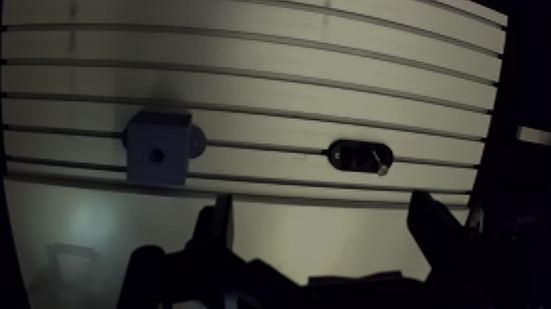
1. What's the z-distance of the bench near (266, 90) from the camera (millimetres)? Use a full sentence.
Relative to the camera, the bench near (266, 90) sits at a depth of 492 millimetres.
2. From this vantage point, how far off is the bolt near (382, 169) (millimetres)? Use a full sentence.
Relative to the camera, the bolt near (382, 169) sits at a depth of 523 millimetres.
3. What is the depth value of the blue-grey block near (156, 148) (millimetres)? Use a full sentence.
In camera coordinates, the blue-grey block near (156, 148) has a depth of 423 millimetres.
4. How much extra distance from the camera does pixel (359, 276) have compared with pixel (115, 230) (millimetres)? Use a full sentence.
Depth-wise, pixel (359, 276) exceeds pixel (115, 230) by 93 millimetres.
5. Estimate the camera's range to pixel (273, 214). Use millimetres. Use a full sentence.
From the lens, pixel (273, 214) is about 540 millimetres away.
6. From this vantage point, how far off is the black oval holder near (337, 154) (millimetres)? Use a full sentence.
In this image, the depth of the black oval holder near (337, 154) is roughly 524 millimetres.
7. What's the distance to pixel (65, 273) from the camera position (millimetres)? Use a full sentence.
Relative to the camera, pixel (65, 273) sits at a depth of 520 millimetres.
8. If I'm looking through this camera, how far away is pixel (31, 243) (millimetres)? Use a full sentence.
Pixel (31, 243) lies at roughly 493 millimetres from the camera.
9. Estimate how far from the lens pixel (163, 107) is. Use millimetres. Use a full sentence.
The distance from the camera to pixel (163, 107) comes out to 478 millimetres.
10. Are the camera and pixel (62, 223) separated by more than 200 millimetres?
yes
